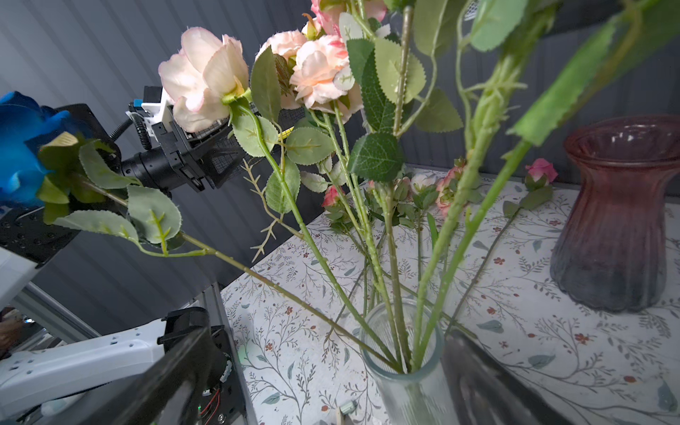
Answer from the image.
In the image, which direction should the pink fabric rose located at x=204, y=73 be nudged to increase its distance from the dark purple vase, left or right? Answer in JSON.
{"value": "left"}
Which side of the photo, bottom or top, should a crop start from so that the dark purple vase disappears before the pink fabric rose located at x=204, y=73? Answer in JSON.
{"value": "bottom"}
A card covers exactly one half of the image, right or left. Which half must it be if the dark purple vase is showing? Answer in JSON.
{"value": "left"}
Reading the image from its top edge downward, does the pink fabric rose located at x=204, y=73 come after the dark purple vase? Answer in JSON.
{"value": "no"}
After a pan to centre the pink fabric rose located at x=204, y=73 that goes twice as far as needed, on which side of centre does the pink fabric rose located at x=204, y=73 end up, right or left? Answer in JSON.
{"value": "right"}
